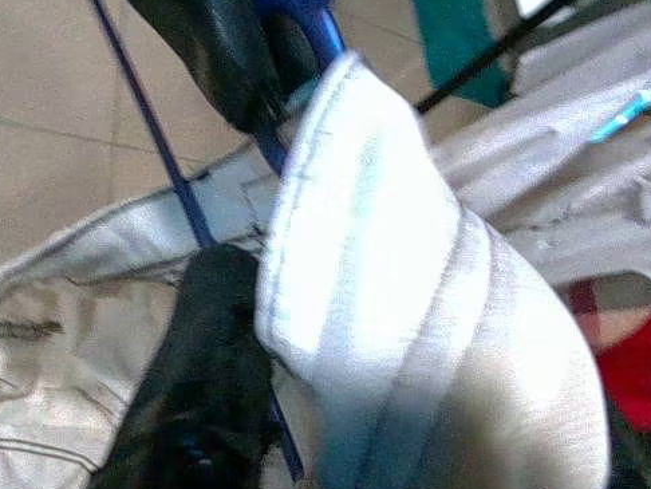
Question: Who's closer to the camera, point column 543, row 160 or point column 279, row 35? Answer in a sentence.
Answer: Point column 279, row 35 is closer.

Question: Who's closer to the camera, point column 591, row 59 or point column 212, row 304? Answer in a sentence.
Answer: Point column 212, row 304 is closer.

Question: Camera-to-point column 556, row 205 range? Round it. Tell me briefly.
Answer: Around 54 cm.

Question: How far is point column 279, row 35 from point column 212, row 304? Round it. Tell me briefly.
Answer: approx 4 cm

Question: In this image, is point column 643, row 44 over 30 cm away from the camera?
Answer: Yes

Question: Would you say point column 552, row 202 lies more than 120 cm from where the camera is?
Answer: No

